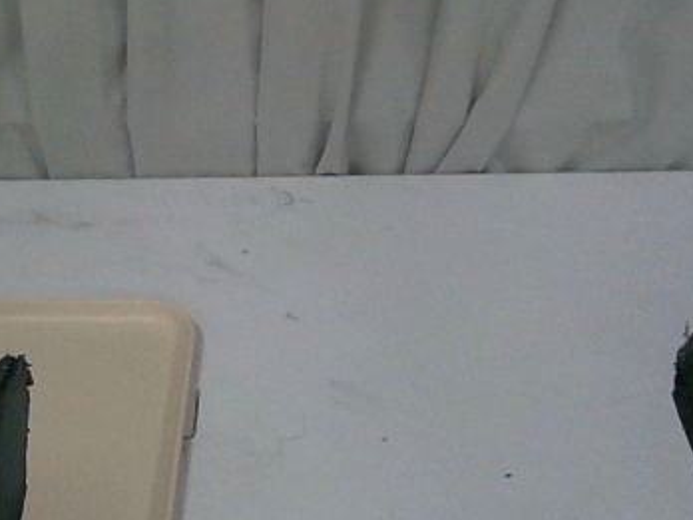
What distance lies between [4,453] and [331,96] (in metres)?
0.531

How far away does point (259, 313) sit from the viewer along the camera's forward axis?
0.517 m

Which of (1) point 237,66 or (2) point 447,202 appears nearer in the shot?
(1) point 237,66

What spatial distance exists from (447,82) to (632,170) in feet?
0.660

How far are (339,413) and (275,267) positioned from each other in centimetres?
14.1

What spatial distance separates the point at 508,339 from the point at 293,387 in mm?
140

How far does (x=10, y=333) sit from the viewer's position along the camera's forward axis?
1.581 ft

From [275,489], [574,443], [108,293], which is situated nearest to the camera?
[275,489]

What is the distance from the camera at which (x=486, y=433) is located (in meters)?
0.448

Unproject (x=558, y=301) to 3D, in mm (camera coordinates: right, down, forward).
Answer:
(138, 26, 547)

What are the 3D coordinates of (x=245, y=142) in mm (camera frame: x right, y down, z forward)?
(-81, -94, 628)

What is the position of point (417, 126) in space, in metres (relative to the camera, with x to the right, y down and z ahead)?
(0.055, -0.106, 0.630)

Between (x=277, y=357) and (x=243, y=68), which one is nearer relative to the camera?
(x=277, y=357)

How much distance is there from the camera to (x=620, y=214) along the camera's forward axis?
2.102ft

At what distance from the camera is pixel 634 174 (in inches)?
27.30

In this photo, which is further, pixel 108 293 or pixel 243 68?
pixel 243 68

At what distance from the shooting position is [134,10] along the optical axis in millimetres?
528

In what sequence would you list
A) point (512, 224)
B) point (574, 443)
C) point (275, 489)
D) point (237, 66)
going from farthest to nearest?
point (512, 224) > point (237, 66) > point (574, 443) > point (275, 489)

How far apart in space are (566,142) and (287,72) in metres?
0.243

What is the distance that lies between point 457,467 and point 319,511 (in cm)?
7.7

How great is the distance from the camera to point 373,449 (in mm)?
432

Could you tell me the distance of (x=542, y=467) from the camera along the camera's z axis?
1.418ft

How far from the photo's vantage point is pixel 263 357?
19.08 inches
